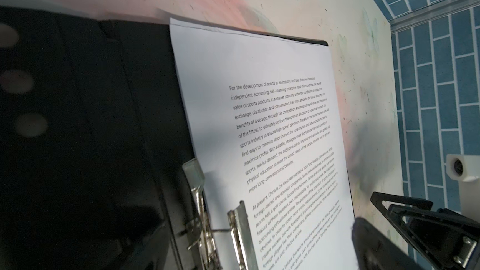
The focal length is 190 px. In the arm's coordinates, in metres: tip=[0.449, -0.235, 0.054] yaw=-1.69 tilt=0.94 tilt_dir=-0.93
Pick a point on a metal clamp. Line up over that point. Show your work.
Metal clamp: pixel (239, 234)
Spot straight below the gripper: (216, 207)
Gap right in the image ≈ 0.020 m
Gap up in the image ≈ -0.022 m
Image right, in the arm's axes = (cos(yaw), sin(yaw)) = (cos(-1.69), sin(-1.69)) = (-0.119, -0.993)
Image up, in the arm's axes = (-sin(yaw), cos(yaw)) = (0.993, -0.119)
Move = gap right × image right + gap up × image up = 0.020 × (-0.119, -0.993) + (-0.022) × (0.993, -0.119) = (-0.024, -0.017) m
Target = tip + move = (0.449, -0.235) + (-0.024, -0.017) = (0.425, -0.252) m
Length of the move = √((-0.024)² + (-0.017)²) = 0.029 m
Lined up to begin with (within 0.02 m)? 0.029 ≥ 0.02, so no
